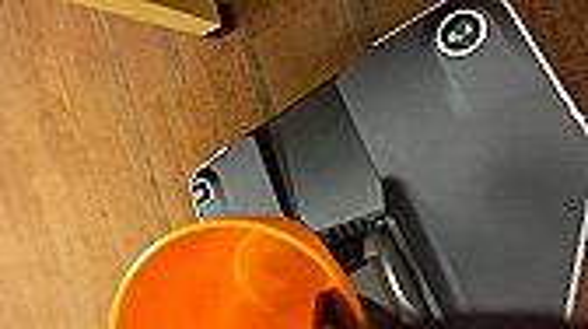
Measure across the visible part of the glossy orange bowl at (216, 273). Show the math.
Actual size ~ 8.8 cm
Edge pixels: (127, 273), (344, 273)
Size in pixels = 344 - 127 = 217 px
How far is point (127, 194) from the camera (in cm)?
130.4
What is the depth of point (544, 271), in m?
0.367
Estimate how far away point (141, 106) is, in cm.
117.5
